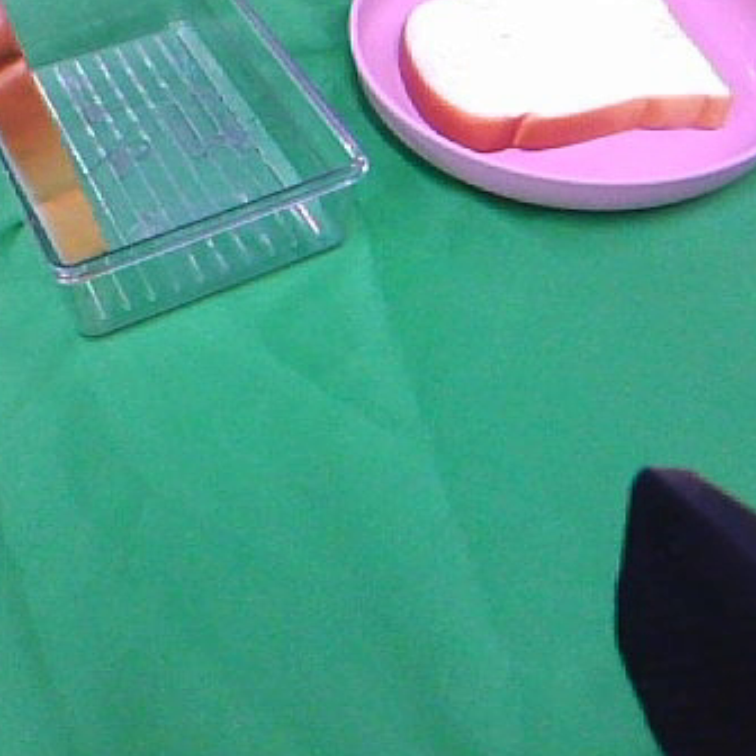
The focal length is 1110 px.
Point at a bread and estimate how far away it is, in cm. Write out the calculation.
Pixel: (536, 61)
Edges: (404, 75), (689, 40)
Size in pixels = √((689 - 404)² + (75 - 40)²) = 287 px
True size ≈ 13.3 cm
Distance = focal length · true size / size in pixels = 1110 · 13.3 / 287 = 51.4 cm
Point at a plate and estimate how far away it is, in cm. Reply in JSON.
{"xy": [736, 12], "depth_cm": 54.4}
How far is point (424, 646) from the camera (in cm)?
36.1
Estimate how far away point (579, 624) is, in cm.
36.5
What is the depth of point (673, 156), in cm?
49.6
